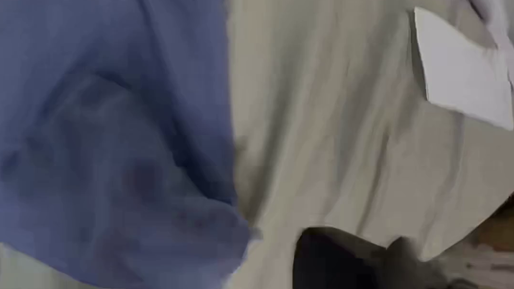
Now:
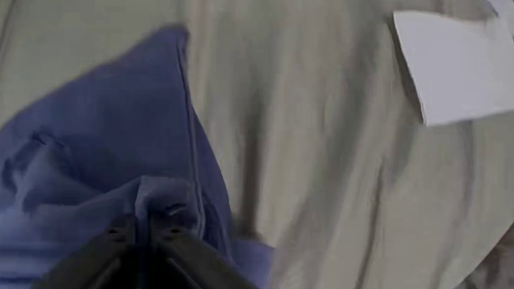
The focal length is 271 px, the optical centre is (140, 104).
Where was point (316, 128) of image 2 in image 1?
[342, 74]
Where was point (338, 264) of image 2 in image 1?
[348, 196]
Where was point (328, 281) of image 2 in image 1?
[338, 211]
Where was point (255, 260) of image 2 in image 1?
[278, 175]
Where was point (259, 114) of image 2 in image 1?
[296, 50]
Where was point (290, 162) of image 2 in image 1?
[317, 95]
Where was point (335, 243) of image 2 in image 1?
[347, 176]
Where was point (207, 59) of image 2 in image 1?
out of view
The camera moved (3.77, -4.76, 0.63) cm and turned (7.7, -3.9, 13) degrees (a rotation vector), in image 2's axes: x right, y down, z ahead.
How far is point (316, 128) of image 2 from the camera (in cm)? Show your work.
In image 1: (342, 74)
Lens distortion: too large to triangulate
Depth ≈ 14.3 cm
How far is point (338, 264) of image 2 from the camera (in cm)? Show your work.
In image 1: (348, 196)
Lens distortion: too large to triangulate
Depth ≈ 10.9 cm
